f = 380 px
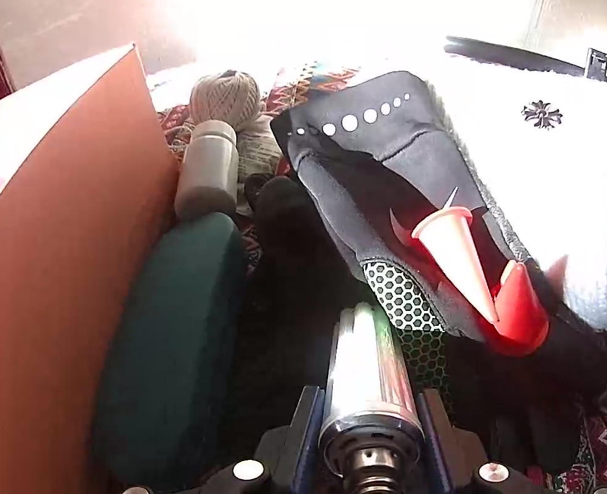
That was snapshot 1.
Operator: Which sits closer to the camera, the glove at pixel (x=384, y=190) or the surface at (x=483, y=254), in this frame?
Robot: The surface at (x=483, y=254)
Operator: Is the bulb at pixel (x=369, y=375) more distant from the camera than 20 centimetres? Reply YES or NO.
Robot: NO
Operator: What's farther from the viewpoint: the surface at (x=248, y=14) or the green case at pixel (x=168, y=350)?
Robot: The surface at (x=248, y=14)
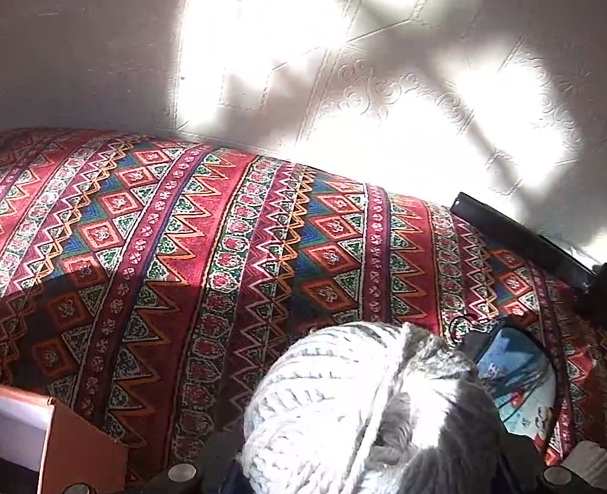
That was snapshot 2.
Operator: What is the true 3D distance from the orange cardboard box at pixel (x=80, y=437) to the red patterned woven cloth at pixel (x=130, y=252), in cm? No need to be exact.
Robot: Roughly 20 centimetres
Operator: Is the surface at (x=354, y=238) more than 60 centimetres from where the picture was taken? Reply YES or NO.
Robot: NO
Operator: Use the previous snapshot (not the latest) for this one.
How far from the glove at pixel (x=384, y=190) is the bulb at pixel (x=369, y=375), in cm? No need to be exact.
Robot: Roughly 10 centimetres
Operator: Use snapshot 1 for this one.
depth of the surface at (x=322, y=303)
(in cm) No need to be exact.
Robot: Roughly 19 centimetres
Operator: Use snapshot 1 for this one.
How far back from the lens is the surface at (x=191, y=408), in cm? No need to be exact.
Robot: Roughly 15 centimetres
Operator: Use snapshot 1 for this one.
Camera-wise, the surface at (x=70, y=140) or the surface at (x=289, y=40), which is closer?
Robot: The surface at (x=70, y=140)
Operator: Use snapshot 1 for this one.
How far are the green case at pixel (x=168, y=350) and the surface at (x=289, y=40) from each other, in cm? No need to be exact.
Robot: Roughly 53 centimetres
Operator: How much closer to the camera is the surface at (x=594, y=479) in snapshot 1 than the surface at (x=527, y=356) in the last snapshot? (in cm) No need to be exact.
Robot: 17 centimetres
